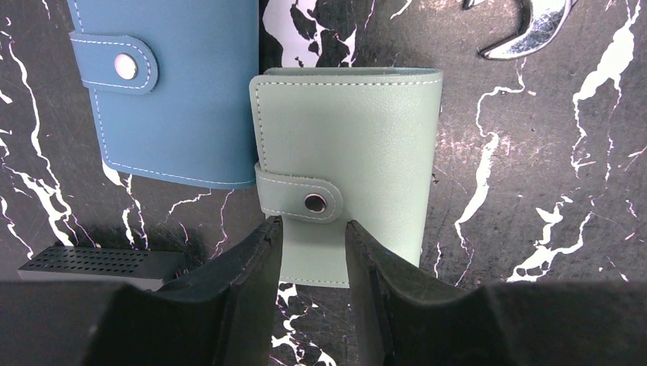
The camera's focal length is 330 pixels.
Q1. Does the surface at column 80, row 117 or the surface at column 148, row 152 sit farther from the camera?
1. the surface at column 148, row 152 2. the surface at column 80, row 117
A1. 2

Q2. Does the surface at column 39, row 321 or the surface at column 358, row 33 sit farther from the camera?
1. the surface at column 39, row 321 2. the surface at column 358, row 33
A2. 2

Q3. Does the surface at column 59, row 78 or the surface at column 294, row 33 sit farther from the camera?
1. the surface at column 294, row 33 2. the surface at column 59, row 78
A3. 2

